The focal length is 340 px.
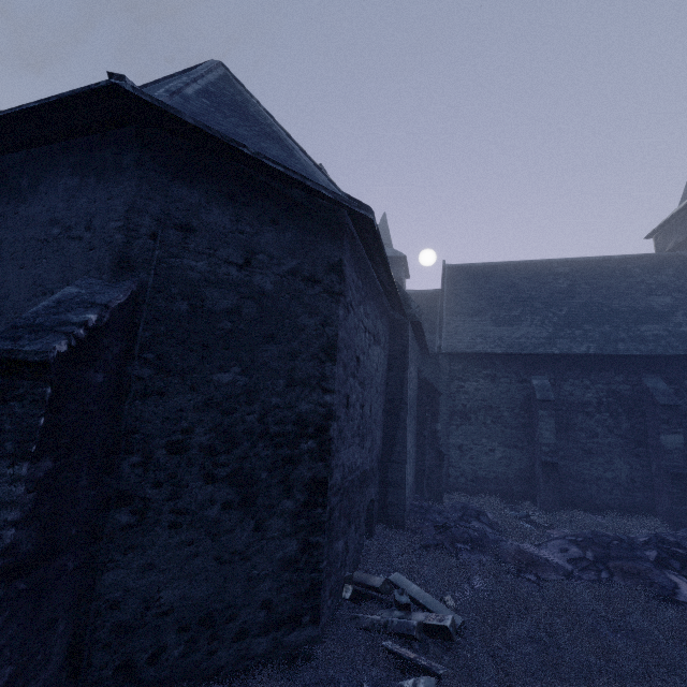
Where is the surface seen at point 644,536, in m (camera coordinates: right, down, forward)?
(9.21, 5.89, 10.51)

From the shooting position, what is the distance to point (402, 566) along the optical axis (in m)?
7.84

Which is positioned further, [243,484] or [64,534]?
[243,484]

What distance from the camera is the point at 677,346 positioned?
575 inches

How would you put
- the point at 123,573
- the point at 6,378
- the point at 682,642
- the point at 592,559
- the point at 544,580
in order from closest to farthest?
1. the point at 6,378
2. the point at 123,573
3. the point at 682,642
4. the point at 544,580
5. the point at 592,559

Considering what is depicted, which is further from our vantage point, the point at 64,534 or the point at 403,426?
the point at 403,426

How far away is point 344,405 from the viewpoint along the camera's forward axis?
628 centimetres

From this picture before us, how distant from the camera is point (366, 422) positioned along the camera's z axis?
8.16m

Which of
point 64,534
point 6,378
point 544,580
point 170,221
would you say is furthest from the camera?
point 544,580

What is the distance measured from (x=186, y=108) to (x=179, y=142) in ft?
2.94

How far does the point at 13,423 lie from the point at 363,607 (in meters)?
6.03

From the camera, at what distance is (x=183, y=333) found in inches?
179

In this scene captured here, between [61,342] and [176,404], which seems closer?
[61,342]

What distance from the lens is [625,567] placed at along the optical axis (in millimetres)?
8594

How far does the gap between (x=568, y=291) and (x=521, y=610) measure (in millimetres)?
16751

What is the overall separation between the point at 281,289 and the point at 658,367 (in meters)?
17.4

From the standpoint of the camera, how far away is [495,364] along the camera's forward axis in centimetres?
1658

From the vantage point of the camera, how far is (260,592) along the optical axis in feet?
15.3

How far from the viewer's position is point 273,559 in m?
4.80

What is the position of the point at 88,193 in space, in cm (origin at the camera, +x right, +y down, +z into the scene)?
(-346, -203, 466)

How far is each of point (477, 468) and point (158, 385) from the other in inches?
601

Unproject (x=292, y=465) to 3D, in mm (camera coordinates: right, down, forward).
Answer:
(-762, 1822, 5137)

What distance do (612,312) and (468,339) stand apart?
23.0 ft
